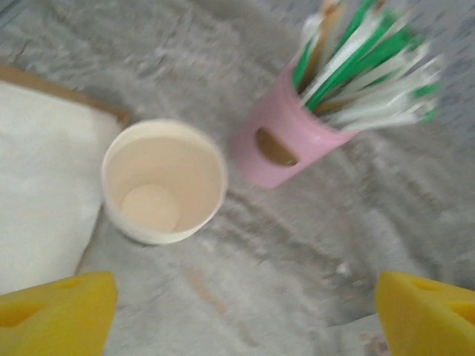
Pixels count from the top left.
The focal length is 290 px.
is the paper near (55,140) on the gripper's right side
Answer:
no
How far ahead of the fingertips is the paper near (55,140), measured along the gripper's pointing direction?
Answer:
0.209 meters
